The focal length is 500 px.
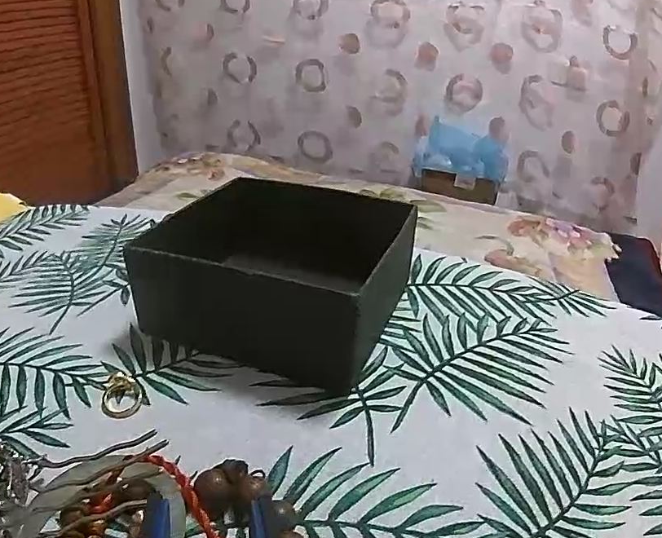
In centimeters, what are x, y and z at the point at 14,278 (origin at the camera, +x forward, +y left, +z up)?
(33.5, 24.2, 0.3)

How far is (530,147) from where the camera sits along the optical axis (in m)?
1.967

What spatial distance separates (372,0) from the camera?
188.0cm

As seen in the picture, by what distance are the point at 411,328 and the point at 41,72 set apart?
1192 mm

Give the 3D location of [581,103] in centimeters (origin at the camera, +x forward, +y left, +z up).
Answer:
(182.0, -105.5, 72.4)

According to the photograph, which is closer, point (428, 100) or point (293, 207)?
point (293, 207)

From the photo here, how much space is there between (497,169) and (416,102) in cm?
42.4

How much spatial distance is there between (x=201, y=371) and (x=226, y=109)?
2151mm

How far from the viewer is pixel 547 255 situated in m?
1.164

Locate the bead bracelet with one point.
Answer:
(236, 486)

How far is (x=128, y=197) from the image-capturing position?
1.200 m

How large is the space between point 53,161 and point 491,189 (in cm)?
151.7

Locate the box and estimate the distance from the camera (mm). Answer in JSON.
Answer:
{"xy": [269, 279], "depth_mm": 222}

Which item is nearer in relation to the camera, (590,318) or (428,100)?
(590,318)

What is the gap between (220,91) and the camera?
217.3 centimetres

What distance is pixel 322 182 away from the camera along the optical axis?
1.462m

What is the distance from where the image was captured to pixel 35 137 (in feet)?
3.513

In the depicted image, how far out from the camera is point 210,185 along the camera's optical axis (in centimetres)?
134.3

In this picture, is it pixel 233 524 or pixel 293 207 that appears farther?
pixel 293 207
